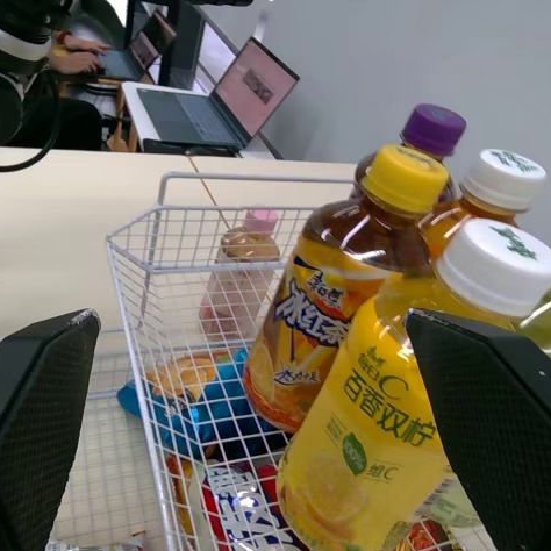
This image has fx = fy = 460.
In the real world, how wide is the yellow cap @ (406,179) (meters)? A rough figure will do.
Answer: 0.03 meters
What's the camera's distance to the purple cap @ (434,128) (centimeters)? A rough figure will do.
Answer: 24 centimeters
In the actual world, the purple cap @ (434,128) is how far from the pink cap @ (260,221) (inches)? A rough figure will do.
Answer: 7 inches
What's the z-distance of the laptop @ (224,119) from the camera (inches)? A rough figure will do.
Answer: 50 inches
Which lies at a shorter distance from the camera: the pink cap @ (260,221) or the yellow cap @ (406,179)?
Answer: the yellow cap
